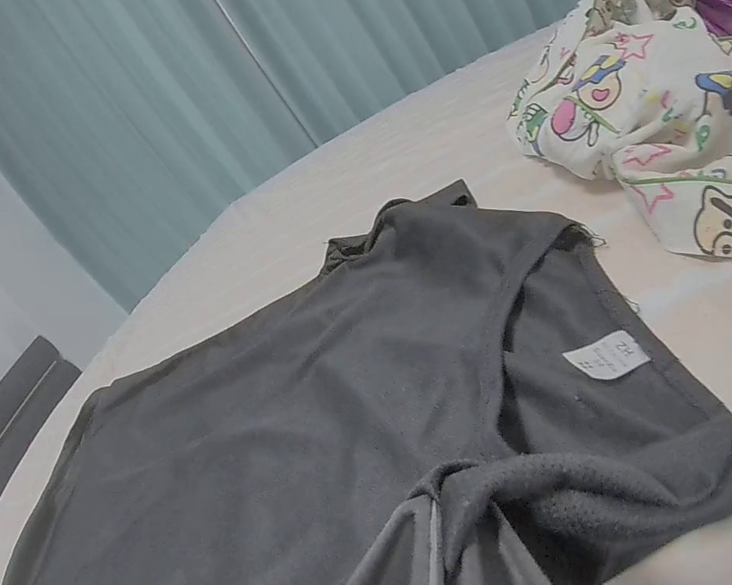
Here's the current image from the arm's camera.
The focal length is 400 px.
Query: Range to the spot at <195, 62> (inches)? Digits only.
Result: 60.0
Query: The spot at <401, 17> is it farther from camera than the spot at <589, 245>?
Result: Yes
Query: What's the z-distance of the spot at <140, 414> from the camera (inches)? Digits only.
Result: 15.2
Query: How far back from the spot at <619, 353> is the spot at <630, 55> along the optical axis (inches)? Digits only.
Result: 1.9
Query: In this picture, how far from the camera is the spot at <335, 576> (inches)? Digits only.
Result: 5.5
